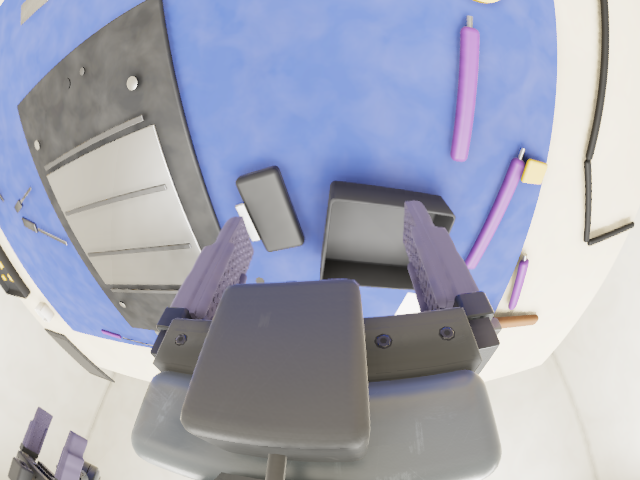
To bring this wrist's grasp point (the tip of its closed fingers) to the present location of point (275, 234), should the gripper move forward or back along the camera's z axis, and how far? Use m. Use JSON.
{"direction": "forward", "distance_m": 0.140}

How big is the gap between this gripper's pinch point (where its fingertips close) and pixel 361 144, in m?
0.135

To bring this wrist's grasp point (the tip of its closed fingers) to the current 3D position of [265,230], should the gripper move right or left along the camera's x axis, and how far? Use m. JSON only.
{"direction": "left", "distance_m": 0.064}

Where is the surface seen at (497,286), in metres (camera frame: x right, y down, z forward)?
(0.290, 0.076, 0.363)

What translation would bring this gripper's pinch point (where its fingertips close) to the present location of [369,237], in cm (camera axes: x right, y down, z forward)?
(5.7, 0.4, 15.6)

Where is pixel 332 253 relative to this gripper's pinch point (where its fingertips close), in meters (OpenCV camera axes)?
(0.013, 0.024, 0.172)

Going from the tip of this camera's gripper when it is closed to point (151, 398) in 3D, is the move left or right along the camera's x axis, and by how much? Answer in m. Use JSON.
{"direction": "left", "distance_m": 0.049}

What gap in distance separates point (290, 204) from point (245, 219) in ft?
0.170

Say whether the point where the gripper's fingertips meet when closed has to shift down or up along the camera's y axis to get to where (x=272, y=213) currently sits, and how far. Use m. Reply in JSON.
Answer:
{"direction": "up", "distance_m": 0.021}

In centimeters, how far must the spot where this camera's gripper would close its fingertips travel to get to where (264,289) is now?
10.5

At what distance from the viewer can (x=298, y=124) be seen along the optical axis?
0.796 ft

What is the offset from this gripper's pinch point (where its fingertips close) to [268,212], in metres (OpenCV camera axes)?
(-0.058, -0.022, 0.124)

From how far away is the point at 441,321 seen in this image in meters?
0.067

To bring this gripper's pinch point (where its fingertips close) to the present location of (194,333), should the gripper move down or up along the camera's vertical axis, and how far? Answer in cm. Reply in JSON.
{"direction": "down", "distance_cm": 3.7}

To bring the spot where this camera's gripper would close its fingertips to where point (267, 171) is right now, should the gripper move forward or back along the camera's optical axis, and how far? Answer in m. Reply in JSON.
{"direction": "forward", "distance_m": 0.099}

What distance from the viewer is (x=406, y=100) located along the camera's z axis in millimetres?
222

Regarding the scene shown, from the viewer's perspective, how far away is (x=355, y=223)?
0.303 meters

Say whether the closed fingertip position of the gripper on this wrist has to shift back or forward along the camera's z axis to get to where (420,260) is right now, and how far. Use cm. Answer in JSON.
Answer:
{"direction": "back", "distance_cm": 3.9}

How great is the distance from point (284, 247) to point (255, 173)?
94 millimetres

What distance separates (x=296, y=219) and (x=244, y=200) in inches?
2.40
